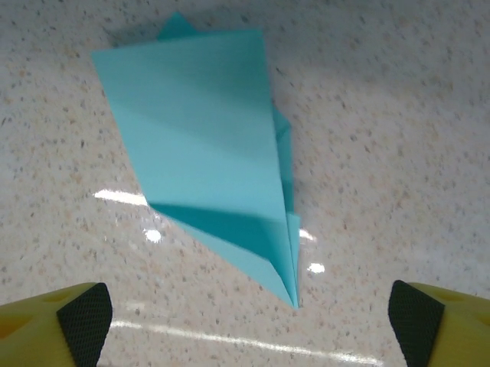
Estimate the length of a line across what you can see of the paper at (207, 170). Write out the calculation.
True size ≈ 9.9 cm
Endpoints: (144, 194), (289, 141)
Apparent size = √((289 − 144)² + (194 − 141)²) = 154 px
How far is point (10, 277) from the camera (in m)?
0.221
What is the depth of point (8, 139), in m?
0.186
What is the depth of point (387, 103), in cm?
17.7
